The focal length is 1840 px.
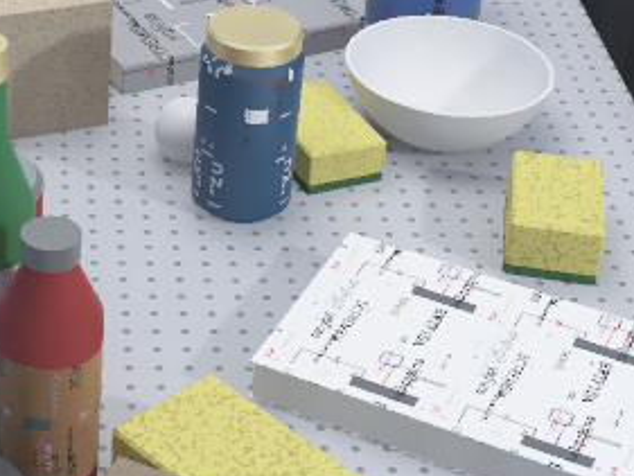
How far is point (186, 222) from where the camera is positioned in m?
1.18

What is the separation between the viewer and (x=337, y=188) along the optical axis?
48.44 inches

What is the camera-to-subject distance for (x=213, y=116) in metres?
1.15

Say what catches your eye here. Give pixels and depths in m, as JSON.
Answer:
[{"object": "ball", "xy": [177, 129], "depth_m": 1.214}]

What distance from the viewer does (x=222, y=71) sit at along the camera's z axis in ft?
3.69
